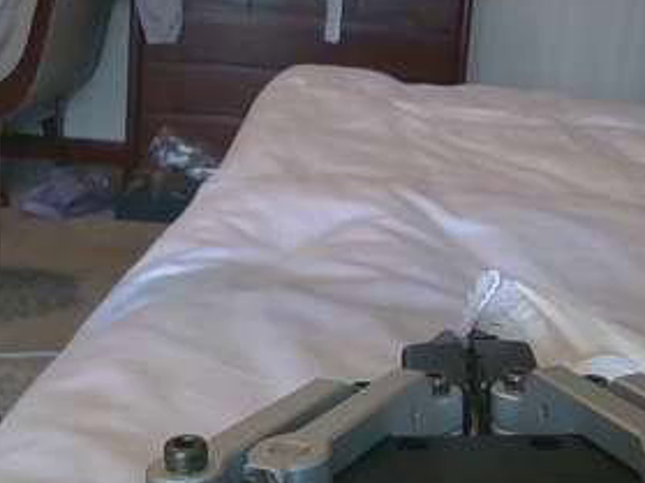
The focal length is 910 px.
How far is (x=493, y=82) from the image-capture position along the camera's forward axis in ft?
11.86

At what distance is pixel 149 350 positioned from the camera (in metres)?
0.46

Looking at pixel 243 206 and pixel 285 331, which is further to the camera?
pixel 243 206

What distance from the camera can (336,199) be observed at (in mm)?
727

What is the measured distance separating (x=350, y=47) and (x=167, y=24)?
61.8 cm

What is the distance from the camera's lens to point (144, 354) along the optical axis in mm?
449

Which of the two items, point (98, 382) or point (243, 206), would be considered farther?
point (243, 206)

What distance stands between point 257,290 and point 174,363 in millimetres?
106

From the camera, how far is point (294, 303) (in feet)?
1.66

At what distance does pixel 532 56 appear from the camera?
3581 mm

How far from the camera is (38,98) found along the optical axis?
300.8cm

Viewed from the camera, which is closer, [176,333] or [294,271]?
[176,333]

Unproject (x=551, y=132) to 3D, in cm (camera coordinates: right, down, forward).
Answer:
(32.2, -15.3, 125.0)

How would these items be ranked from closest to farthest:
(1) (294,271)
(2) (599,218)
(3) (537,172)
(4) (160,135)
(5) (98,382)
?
(5) (98,382) → (1) (294,271) → (2) (599,218) → (3) (537,172) → (4) (160,135)

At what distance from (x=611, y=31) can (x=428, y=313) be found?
3334 millimetres

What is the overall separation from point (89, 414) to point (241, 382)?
0.07m

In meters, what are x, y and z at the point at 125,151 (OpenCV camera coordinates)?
(-0.678, -0.321, 3.242)

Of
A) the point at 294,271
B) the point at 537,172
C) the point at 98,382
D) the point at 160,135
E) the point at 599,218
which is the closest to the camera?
the point at 98,382

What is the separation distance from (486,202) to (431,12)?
2459 mm

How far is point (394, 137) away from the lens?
109.6cm

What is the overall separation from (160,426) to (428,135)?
0.80 metres

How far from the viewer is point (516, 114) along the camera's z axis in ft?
4.62

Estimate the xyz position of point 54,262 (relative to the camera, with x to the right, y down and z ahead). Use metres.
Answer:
(-0.703, 0.049, 2.507)
